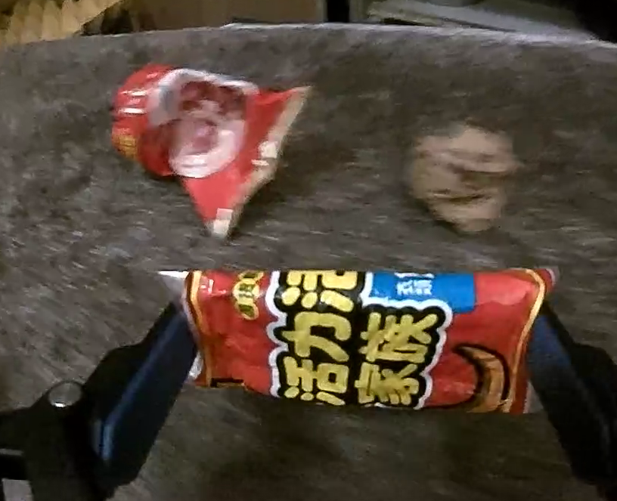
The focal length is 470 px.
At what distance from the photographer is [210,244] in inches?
8.18

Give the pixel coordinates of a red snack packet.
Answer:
(364, 341)

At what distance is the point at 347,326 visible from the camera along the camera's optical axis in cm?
10.7

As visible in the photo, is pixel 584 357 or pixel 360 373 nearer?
pixel 584 357

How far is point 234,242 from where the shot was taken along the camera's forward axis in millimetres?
208

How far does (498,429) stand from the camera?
14.3 cm

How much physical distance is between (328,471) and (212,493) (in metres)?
0.040

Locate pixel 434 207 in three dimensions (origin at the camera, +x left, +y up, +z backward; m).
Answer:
(-0.053, 0.018, -0.193)

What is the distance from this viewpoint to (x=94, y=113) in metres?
0.276

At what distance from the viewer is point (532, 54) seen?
275mm

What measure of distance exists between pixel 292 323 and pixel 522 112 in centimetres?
20.9

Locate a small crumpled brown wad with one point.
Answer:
(463, 171)

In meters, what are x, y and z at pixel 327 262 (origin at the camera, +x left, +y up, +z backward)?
(-0.008, -0.005, -0.196)

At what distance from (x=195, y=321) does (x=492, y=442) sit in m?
0.105

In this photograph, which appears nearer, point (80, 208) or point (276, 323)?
point (276, 323)

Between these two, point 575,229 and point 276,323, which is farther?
point 575,229

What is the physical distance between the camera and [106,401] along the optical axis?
2.95 inches

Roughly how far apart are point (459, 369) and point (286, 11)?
0.563 meters

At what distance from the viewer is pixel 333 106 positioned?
0.846 ft
